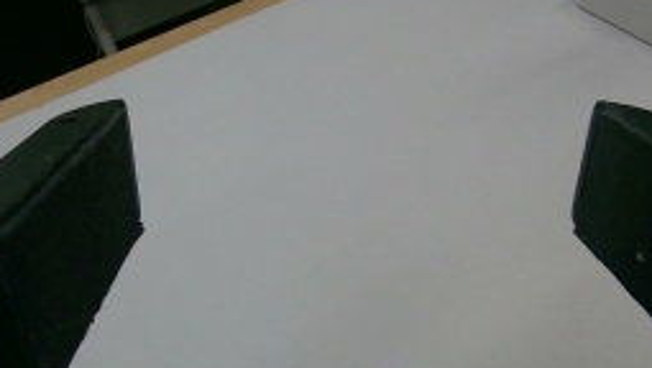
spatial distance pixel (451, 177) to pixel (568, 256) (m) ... 0.072
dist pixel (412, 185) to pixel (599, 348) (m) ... 0.115
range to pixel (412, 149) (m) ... 0.305
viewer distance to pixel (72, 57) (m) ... 1.818
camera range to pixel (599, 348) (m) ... 0.195
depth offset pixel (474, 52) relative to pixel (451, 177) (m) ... 0.098
